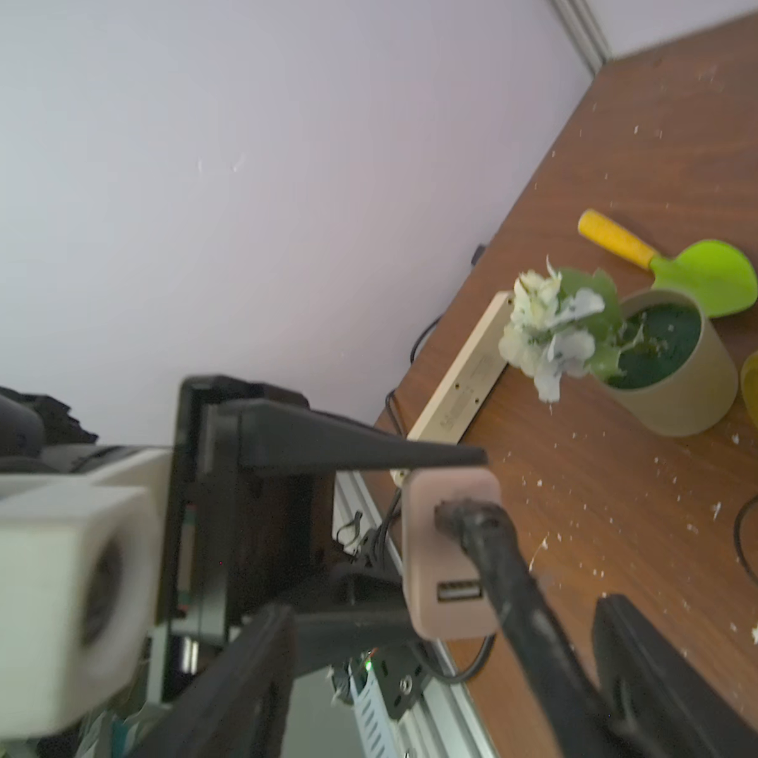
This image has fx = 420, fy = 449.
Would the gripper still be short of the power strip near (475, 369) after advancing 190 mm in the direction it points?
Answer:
Yes
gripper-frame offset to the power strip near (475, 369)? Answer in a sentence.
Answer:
Go 48 mm to the right, 117 mm down and 378 mm forward.
